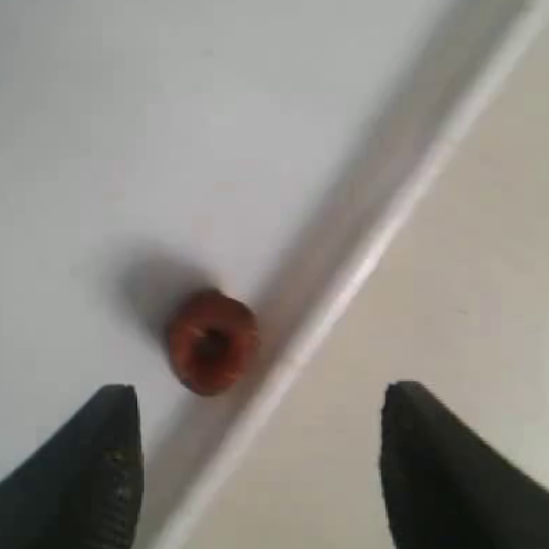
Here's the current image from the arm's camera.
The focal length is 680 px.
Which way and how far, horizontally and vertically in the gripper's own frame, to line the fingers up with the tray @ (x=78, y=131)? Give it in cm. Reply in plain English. The alignment correction needed for the tray @ (x=78, y=131) in the tool frame is 4.4 centimetres left and 4.1 centimetres up.
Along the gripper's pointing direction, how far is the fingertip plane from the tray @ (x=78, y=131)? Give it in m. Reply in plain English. The remaining forward travel before the fingers are even with the tray @ (x=78, y=131) is 0.066 metres.
